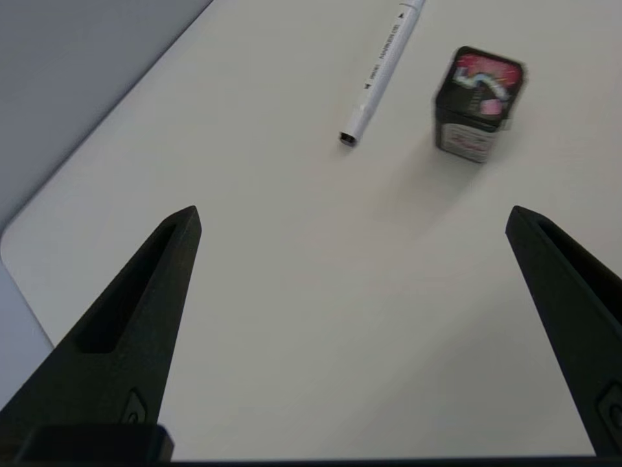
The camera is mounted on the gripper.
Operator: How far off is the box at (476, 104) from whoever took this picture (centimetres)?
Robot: 23.9
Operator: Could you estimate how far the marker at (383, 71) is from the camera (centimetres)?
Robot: 33.4
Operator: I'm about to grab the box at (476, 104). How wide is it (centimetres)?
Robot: 4.4
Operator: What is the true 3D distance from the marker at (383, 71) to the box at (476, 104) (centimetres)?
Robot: 11.9
